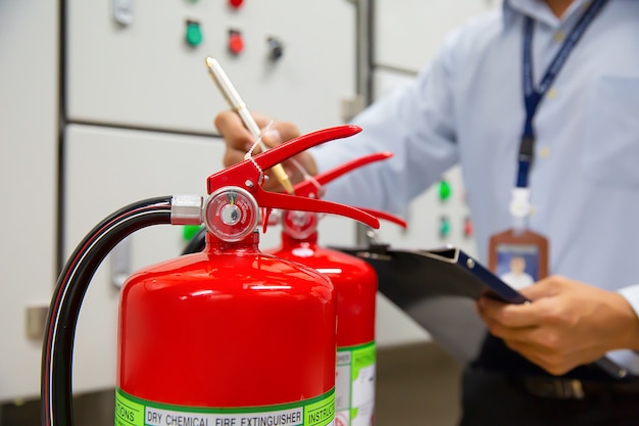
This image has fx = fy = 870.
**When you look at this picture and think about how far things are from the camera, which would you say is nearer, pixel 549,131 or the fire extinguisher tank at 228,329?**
fire extinguisher tank at 228,329

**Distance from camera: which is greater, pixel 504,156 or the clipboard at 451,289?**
pixel 504,156

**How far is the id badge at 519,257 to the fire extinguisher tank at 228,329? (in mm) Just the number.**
542

